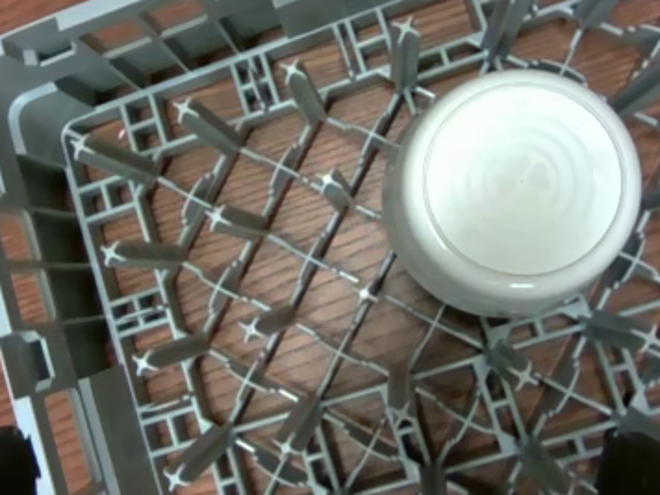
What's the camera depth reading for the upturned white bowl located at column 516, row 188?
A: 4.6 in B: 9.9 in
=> B
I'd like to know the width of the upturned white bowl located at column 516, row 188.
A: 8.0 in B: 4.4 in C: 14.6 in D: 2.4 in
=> B
